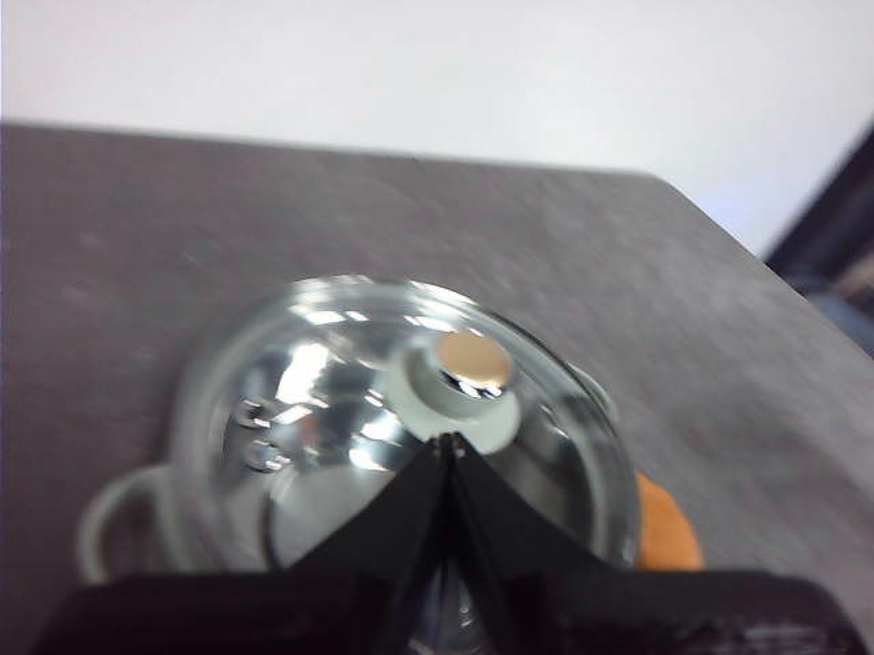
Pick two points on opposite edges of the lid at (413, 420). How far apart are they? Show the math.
True size: about 24.4 cm
Endpoints: (174, 424), (607, 418)
Size in pixels = sqrt((607 - 174)^2 + (424 - 418)^2) = 433 px
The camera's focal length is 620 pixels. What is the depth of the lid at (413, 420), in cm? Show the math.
Depth = focal length * true size / size in pixels = 620 * 24.4 / 433 = 34.9 cm
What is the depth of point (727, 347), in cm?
79.1
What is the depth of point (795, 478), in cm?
64.0
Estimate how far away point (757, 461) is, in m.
0.637
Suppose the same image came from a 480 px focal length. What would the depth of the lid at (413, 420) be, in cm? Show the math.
Depth = focal length * true size / size in pixels = 480 * 24.4 / 433 = 27.0 cm
